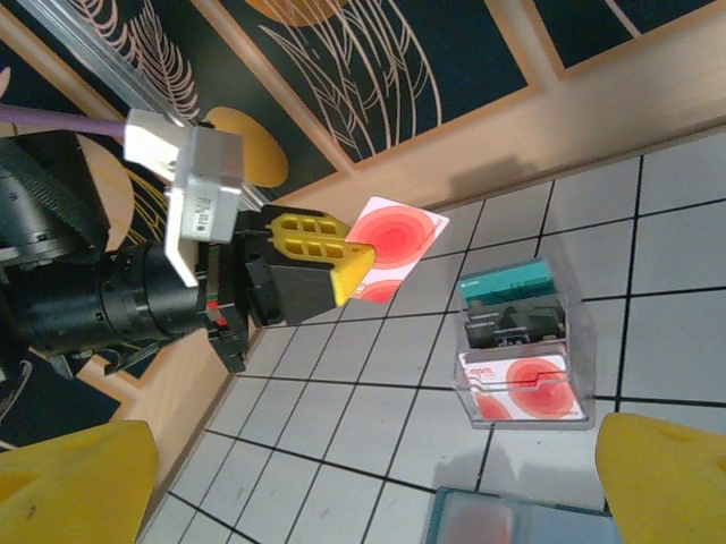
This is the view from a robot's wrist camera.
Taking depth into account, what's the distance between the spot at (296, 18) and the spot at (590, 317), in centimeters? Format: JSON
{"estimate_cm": 51.1}

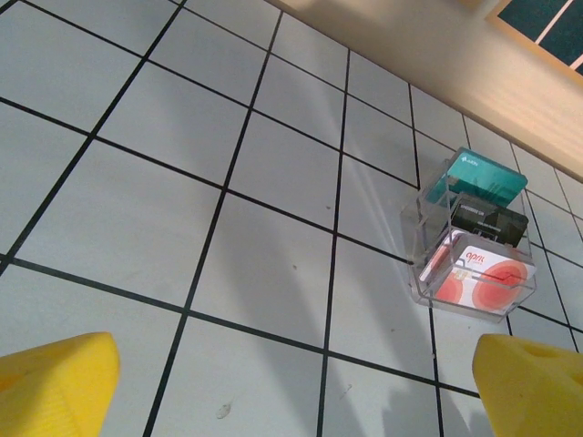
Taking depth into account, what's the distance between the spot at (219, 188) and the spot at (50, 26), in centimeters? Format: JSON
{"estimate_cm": 18.6}

